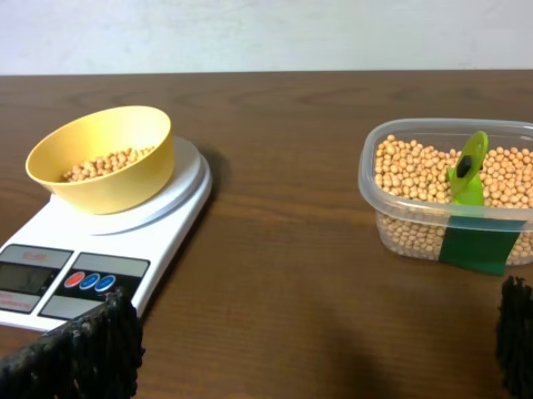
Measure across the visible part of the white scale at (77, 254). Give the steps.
Physical size ≈ 19.6 cm
Edges: (26, 327), (198, 152)
Size in the image = √((198 − 26)² + (327 − 152)²) = 245 px
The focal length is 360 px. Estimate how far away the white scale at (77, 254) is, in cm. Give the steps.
Distance = focal length × physical size / size in the image = 360 × 19.6 / 245 = 28.8 cm
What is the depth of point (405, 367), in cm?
22.3
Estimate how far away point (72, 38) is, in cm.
62.1
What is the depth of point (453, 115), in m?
0.441
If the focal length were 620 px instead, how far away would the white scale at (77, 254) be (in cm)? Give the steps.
Distance = focal length × physical size / size in the image = 620 × 19.6 / 245 = 49.6 cm
